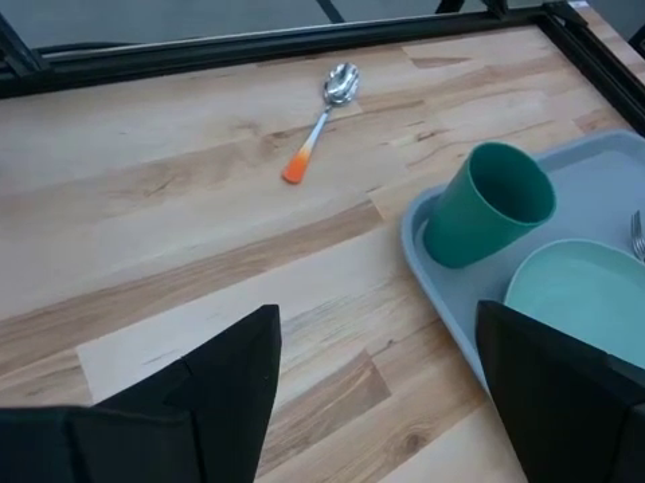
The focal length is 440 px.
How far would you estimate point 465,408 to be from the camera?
343 millimetres

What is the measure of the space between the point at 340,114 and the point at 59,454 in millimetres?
460

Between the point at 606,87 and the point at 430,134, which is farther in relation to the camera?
the point at 606,87

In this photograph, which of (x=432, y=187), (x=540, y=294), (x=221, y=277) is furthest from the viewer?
(x=432, y=187)

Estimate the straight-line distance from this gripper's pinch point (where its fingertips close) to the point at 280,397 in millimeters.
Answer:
226

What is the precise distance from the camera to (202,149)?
1.307 ft

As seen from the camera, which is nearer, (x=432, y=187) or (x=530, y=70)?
(x=432, y=187)

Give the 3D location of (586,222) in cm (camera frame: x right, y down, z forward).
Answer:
(30.2, -2.2, 48.5)

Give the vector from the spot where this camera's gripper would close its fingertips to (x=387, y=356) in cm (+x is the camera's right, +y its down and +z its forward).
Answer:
(3.9, 7.2, 23.9)

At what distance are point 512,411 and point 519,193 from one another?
0.316 m

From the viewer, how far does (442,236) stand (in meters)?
0.375

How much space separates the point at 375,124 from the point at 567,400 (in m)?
0.436

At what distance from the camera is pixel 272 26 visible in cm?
184.5

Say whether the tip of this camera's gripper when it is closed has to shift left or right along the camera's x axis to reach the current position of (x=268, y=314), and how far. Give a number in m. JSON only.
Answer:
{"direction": "left", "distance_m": 0.026}

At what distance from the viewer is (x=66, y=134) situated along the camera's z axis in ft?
1.213

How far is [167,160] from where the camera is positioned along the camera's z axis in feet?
1.259

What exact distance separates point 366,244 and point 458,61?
34.1 centimetres

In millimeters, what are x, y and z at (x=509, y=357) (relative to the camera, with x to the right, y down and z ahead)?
(38, 24, 87)

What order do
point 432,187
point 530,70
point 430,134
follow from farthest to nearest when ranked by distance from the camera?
1. point 530,70
2. point 430,134
3. point 432,187

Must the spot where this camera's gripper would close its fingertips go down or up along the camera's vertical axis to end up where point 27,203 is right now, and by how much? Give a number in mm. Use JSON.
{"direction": "up", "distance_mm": 49}

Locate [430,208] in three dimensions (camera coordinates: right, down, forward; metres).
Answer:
(0.104, -0.032, 0.416)

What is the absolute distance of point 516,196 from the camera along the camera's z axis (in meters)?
0.367

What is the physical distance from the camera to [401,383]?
0.339 m

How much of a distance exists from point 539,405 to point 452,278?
0.332 m

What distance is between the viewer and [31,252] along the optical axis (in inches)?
12.45

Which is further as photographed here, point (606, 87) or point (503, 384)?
point (606, 87)

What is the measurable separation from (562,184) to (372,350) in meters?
0.330
